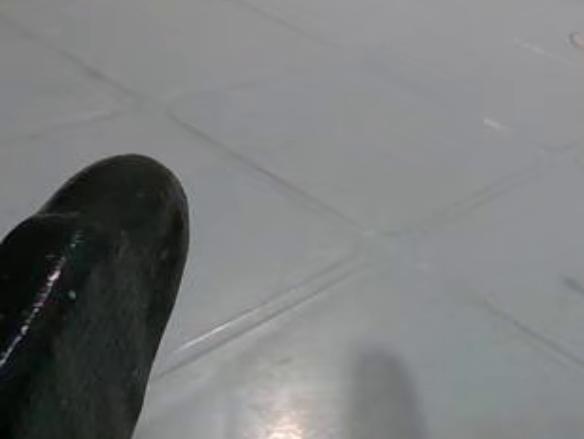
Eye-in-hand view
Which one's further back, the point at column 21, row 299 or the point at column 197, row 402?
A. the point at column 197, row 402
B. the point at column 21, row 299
A
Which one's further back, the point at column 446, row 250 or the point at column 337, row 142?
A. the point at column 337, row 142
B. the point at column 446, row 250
A
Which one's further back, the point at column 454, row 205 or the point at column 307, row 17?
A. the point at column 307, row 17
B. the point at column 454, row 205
A
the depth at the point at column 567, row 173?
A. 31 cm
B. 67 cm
A
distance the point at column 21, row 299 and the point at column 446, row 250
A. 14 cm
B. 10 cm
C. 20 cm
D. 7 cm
C
